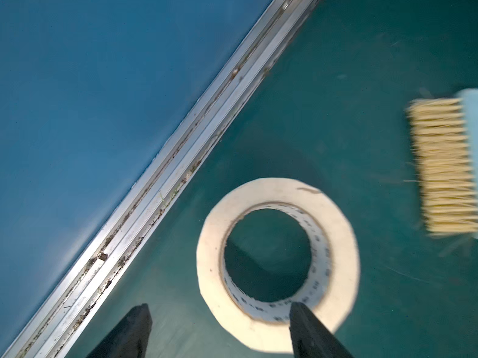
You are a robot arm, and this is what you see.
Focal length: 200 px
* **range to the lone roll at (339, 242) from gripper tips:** 10 cm
